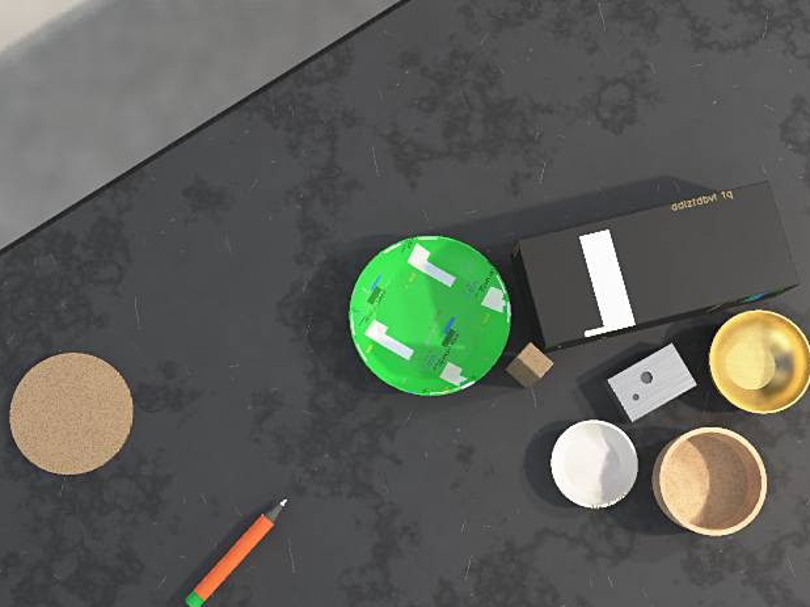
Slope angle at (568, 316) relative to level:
0°
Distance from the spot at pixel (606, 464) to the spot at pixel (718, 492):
9 centimetres
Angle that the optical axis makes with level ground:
81°
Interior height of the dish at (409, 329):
2 centimetres
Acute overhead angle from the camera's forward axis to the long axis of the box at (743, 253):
75°
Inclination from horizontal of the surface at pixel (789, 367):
39°
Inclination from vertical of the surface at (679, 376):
90°
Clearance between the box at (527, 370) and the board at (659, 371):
5 centimetres
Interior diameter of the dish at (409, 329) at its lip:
13 centimetres
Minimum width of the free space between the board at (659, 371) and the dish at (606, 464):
1 centimetre
